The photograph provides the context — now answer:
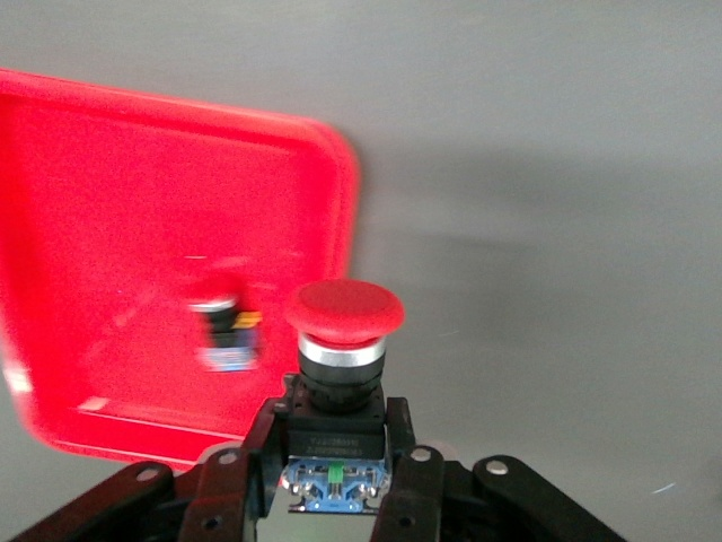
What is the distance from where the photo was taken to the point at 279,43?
0.877 feet

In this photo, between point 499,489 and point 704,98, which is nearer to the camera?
point 499,489

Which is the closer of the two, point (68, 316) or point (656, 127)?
point (656, 127)

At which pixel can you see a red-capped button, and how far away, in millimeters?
(344, 311), 142 millimeters

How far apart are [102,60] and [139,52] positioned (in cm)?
2.5

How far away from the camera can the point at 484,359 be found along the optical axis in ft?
1.191

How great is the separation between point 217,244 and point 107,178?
8.8 centimetres

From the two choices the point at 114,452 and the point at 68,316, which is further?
the point at 114,452

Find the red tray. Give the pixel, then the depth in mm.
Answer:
[114,203], 319 mm

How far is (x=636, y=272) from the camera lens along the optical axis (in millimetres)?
320

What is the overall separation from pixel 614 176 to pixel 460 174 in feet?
0.336

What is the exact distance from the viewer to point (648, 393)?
369 mm

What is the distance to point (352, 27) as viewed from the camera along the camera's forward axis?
0.262 meters

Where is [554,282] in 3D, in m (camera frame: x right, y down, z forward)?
(0.143, 0.005, 0.329)

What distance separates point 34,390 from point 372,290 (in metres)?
0.376

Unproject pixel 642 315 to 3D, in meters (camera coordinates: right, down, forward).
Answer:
(0.215, 0.031, 0.336)

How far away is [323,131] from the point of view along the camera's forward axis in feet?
0.938

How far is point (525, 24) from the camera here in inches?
10.08

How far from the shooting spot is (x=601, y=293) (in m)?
0.330
